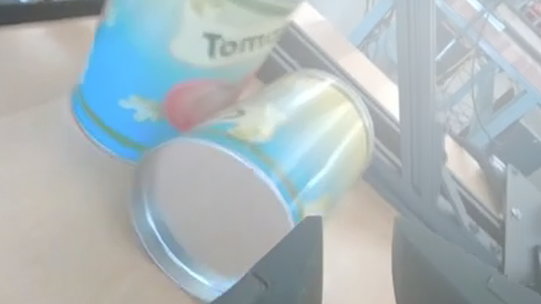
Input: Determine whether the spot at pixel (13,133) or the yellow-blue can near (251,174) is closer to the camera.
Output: the yellow-blue can near (251,174)
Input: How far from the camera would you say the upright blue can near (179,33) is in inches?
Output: about 6.1 inches
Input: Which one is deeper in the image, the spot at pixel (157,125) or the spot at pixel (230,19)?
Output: the spot at pixel (157,125)
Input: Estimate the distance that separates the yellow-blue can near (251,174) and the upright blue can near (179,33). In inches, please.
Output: about 2.3 inches
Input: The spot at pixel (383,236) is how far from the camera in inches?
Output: about 10.2 inches
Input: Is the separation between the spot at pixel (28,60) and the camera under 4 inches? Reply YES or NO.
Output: NO
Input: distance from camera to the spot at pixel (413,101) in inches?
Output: about 10.2 inches
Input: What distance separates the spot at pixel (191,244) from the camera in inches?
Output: about 6.5 inches
